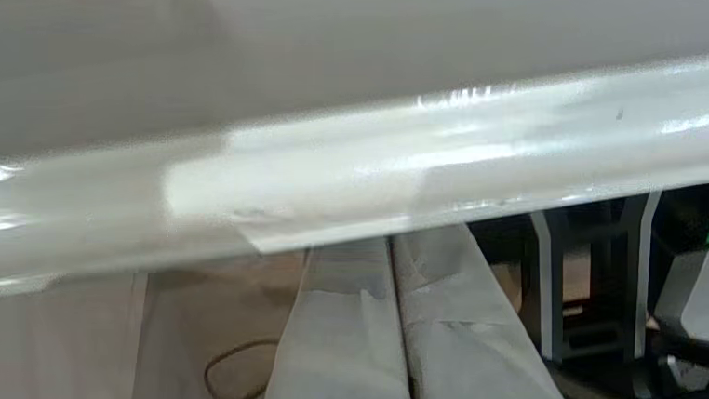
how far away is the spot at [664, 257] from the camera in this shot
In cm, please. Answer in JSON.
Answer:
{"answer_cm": 67.7}
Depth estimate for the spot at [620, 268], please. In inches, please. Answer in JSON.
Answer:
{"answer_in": 25.7}
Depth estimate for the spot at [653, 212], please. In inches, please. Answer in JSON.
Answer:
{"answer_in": 26.1}
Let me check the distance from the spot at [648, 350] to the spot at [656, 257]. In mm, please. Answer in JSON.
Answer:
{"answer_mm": 102}
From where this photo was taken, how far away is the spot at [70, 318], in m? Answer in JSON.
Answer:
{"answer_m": 0.762}
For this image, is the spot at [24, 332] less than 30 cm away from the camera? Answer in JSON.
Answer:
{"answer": false}
